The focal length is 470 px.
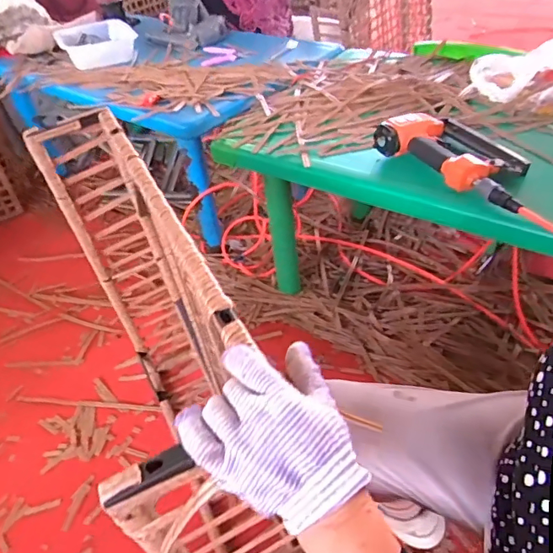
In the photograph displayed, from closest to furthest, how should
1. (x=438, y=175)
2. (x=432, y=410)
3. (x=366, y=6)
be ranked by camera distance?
(x=432, y=410) → (x=438, y=175) → (x=366, y=6)

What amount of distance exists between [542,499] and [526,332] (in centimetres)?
90.1

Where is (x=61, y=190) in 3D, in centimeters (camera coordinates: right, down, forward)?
(-35.8, -14.4, 78.7)

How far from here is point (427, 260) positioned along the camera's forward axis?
4.263 feet

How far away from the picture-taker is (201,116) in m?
1.02

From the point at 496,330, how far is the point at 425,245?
325 millimetres

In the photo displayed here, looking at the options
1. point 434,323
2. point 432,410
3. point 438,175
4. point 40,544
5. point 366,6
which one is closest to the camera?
point 432,410

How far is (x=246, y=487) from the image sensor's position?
285mm

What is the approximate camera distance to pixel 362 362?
109.1cm

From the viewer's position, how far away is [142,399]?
3.566 feet

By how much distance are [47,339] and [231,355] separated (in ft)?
3.66

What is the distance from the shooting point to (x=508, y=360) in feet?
3.37

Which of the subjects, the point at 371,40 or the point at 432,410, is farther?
the point at 371,40

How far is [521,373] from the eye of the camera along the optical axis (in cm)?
100.3

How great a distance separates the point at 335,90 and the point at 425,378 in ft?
2.15

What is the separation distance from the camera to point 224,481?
291 mm

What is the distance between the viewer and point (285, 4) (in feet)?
5.42

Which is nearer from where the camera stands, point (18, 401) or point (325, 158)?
point (325, 158)

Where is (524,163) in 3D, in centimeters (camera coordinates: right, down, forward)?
(38.3, -17.4, 72.9)

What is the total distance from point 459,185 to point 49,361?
105.8 centimetres

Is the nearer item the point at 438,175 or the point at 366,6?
the point at 438,175

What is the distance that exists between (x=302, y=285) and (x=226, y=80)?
54.6 centimetres

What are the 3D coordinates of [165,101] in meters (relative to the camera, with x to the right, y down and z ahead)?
(-0.254, -0.401, 1.083)
